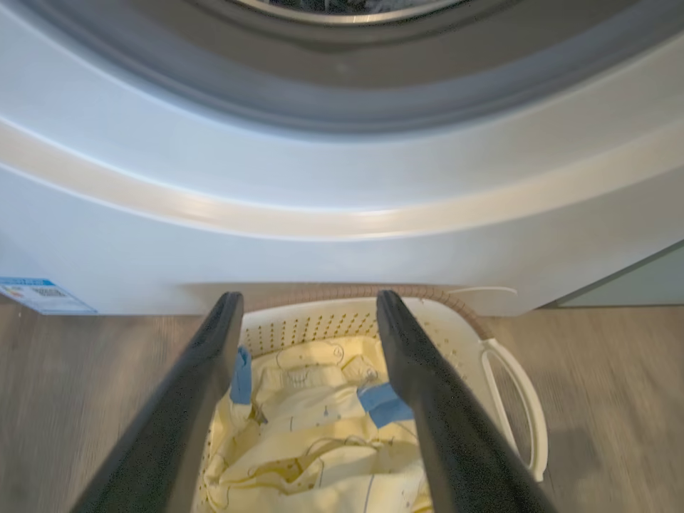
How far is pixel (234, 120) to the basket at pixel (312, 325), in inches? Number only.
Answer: 9.5
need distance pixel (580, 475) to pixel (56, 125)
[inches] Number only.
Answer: 23.4
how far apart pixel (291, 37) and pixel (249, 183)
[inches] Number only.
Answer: 3.2
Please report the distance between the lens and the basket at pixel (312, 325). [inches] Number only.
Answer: 14.1
